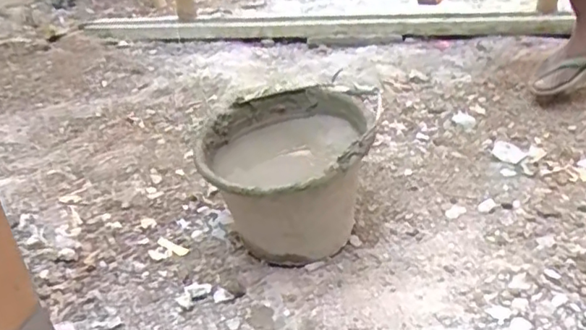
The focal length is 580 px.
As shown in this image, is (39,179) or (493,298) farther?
(39,179)

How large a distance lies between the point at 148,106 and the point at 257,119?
64.8 cm

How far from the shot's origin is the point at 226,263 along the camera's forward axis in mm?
1031

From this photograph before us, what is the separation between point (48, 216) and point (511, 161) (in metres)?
0.956

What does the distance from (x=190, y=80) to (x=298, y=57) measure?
1.312 ft

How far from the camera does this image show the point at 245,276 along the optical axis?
99.1cm

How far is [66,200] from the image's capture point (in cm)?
122.1

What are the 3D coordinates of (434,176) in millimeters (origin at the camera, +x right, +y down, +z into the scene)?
(295, 23, 1208)

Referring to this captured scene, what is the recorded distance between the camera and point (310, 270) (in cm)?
96.9

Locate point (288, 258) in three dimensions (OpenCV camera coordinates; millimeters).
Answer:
(-8, 157, 974)

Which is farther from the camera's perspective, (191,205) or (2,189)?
(2,189)

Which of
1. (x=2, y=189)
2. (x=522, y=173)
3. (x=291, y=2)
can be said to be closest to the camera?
(x=522, y=173)

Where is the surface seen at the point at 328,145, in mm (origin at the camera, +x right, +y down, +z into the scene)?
(62, -33, 1009)

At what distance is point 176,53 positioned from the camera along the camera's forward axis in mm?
2071

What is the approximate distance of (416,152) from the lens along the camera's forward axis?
50.86 inches

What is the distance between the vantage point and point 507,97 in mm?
1489

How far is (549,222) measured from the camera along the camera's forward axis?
1031mm

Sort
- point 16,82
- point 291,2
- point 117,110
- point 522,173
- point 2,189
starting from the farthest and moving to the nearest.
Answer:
point 291,2
point 16,82
point 117,110
point 2,189
point 522,173

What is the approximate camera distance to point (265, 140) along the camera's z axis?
1098 millimetres

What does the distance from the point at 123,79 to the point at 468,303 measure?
1322 millimetres

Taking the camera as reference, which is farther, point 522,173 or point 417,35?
point 417,35

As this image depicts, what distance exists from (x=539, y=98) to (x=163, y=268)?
0.999 meters

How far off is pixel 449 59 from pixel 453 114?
14.63 inches
